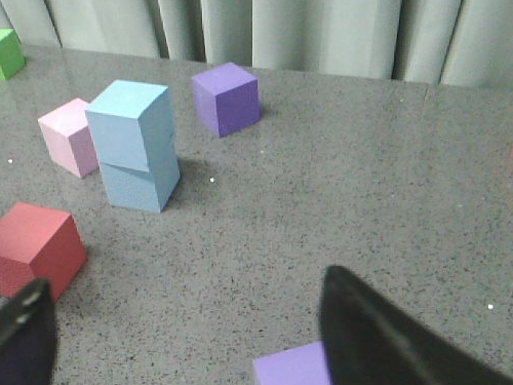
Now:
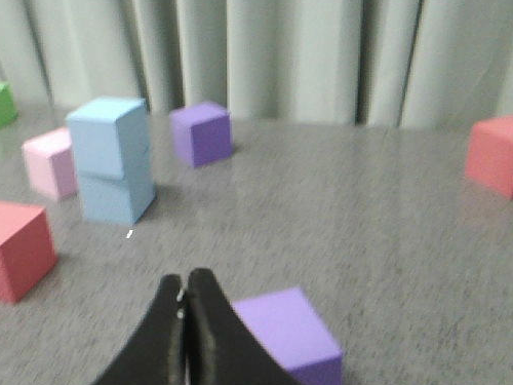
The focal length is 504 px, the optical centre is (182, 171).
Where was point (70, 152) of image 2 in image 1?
[88, 131]
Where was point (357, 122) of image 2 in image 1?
[394, 74]
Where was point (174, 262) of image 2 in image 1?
[207, 261]
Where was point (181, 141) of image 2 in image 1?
[205, 108]
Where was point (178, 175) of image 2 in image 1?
[202, 144]
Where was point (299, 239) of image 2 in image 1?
[335, 235]
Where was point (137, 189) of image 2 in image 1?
[163, 177]
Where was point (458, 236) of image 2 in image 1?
[503, 235]
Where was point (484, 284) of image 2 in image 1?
out of view
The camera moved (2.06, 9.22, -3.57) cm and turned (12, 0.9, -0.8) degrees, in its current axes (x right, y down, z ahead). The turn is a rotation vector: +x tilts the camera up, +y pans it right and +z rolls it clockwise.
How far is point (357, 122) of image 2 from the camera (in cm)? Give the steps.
In image 1: (394, 74)
Lens distortion: small
With the camera's turn undone = (394, 74) rotated by (-12, -0.9, 0.8) degrees = (382, 184)
Shift in y = 184 - 122 = 62 px
Pixels from centre = 184 - 171 = 13 px
Depth = (focal length * move down - pixels from centre * move ahead) / shift = (504 * 9.22 - 13 * (-3.57)) / 62 = (4646.88 - (-46.41)) / 62 = 4693.29 / 62 = 75.7 cm
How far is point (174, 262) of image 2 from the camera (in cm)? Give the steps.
In image 1: (207, 261)
Lens distortion: small
With the camera's turn undone = (207, 261) rotated by (-12, -0.9, 0.8) degrees = (198, 376)
Shift in y = 376 - 262 = 114 px
Pixels from centre = 376 - 171 = 205 px
Depth = (focal length * move down - pixels from centre * move ahead) / shift = (504 * 9.22 - 205 * (-3.57)) / 114 = (4646.88 - (-731.85)) / 114 = 5378.73 / 114 = 47.2 cm
